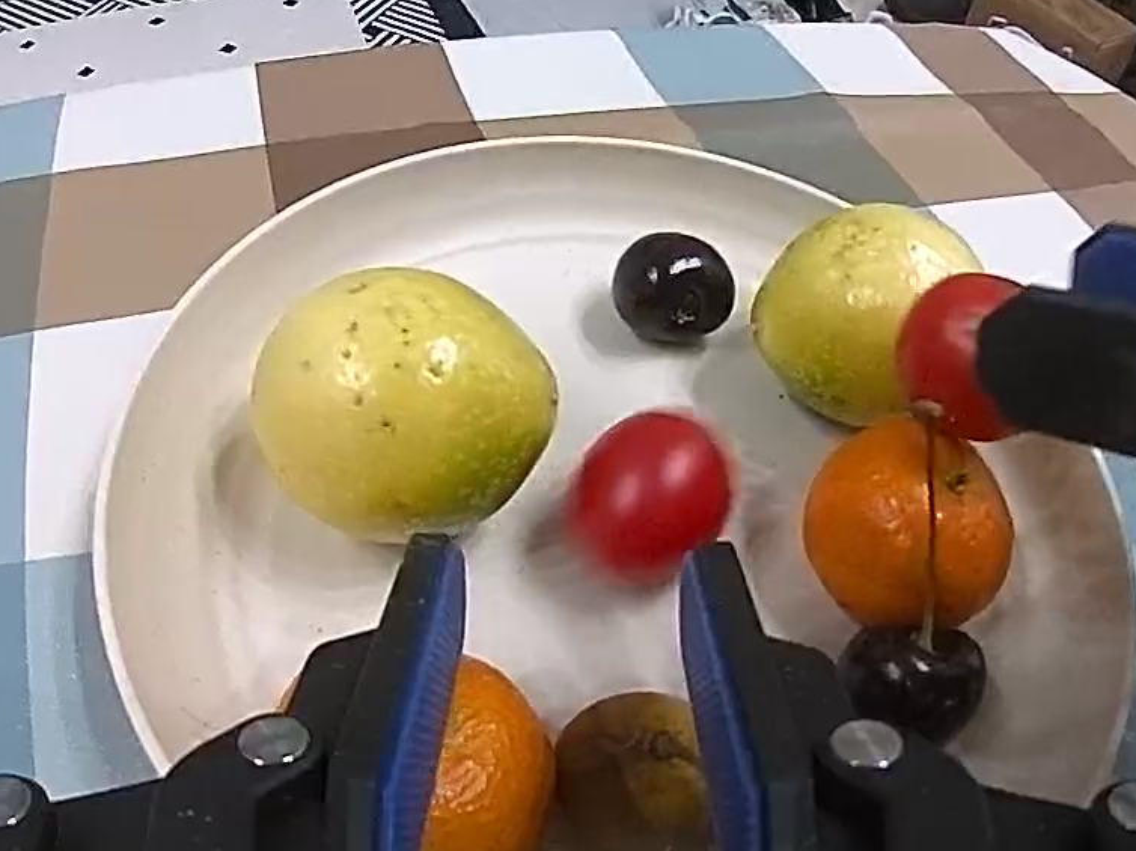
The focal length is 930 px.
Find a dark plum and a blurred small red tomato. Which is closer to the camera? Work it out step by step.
Dark plum: at (674, 288), depth ≈ 20.4 cm
Blurred small red tomato: at (650, 494), depth ≈ 15.7 cm
Depths: 15.7 < 20.4
Closer: blurred small red tomato
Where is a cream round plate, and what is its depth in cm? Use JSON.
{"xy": [446, 181], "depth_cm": 21.9}
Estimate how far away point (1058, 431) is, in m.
0.111
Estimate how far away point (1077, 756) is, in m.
0.130
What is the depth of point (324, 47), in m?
1.143
